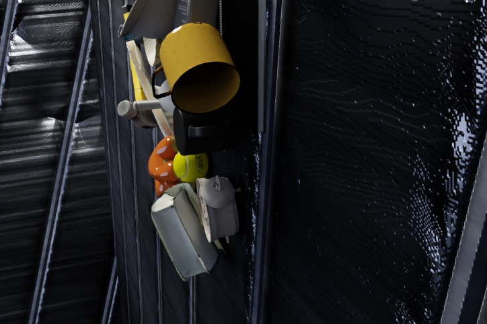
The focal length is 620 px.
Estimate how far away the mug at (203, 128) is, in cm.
95.1
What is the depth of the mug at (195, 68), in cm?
87.9
